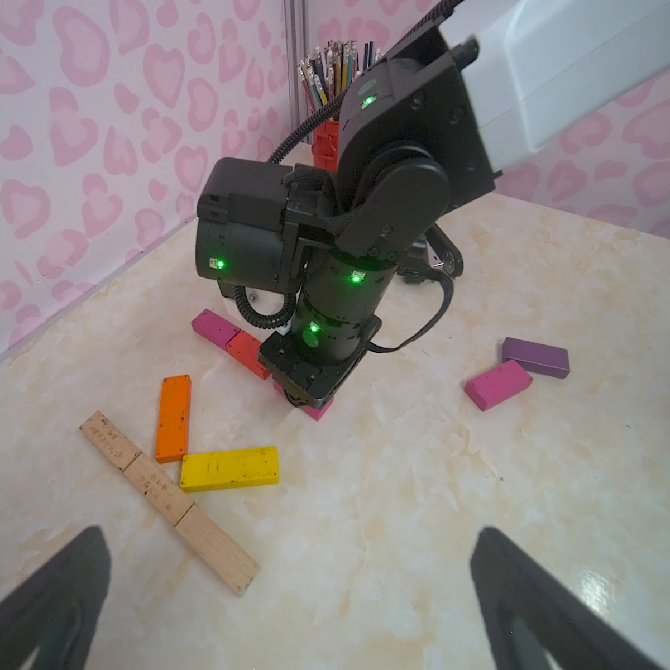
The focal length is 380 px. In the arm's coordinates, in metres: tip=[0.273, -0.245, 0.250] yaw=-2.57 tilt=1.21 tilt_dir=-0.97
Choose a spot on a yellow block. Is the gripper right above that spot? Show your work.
Yellow block: pixel (250, 466)
Spot straight below the gripper: (317, 645)
Gap right in the image ≈ -0.056 m
Gap up in the image ≈ 0.123 m
Image right, in the arm's axes = (cos(yaw), sin(yaw)) = (cos(-2.57), sin(-2.57)) = (-0.841, -0.541)
Image up, in the arm's axes = (-sin(yaw), cos(yaw)) = (0.541, -0.841)
Move = gap right * image right + gap up * image up = -0.056 * (-0.841, -0.541) + 0.123 * (0.541, -0.841) = (0.114, -0.073) m
New position = tip + move = (0.273, -0.245) + (0.114, -0.073) = (0.387, -0.318) m
Distance to move = sqrt(0.114^2 + (-0.073)^2) = 0.135 m
Lined up (within 0.02 m)? 0.135 >= 0.02, so no
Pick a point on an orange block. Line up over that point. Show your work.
Orange block: pixel (172, 436)
Spot straight below the gripper: (317, 645)
Gap right in the image ≈ -0.137 m
Gap up in the image ≈ 0.156 m
Image right, in the arm's axes = (cos(yaw), sin(yaw)) = (cos(-2.57), sin(-2.57)) = (-0.841, -0.541)
Image up, in the arm's axes = (-sin(yaw), cos(yaw)) = (0.541, -0.841)
Move = gap right * image right + gap up * image up = -0.137 * (-0.841, -0.541) + 0.156 * (0.541, -0.841) = (0.200, -0.057) m
New position = tip + move = (0.273, -0.245) + (0.200, -0.057) = (0.473, -0.302) m
Distance to move = sqrt(0.200^2 + (-0.057)^2) = 0.208 m
Lined up before the move (within 0.02 m)? 0.208 >= 0.02, so no
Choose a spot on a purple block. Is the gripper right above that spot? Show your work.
Purple block: pixel (541, 359)
Spot straight below the gripper: (317, 645)
Gap right in the image ≈ 0.245 m
Gap up in the image ≈ 0.218 m
Image right, in the arm's axes = (cos(yaw), sin(yaw)) = (cos(-2.57), sin(-2.57)) = (-0.841, -0.541)
Image up, in the arm's axes = (-sin(yaw), cos(yaw)) = (0.541, -0.841)
Move = gap right * image right + gap up * image up = 0.245 * (-0.841, -0.541) + 0.218 * (0.541, -0.841) = (-0.088, -0.316) m
New position = tip + move = (0.273, -0.245) + (-0.088, -0.316) = (0.185, -0.561) m
Distance to move = sqrt((-0.088)^2 + (-0.316)^2) = 0.328 m
Lined up (within 0.02 m)? 0.328 >= 0.02, so no
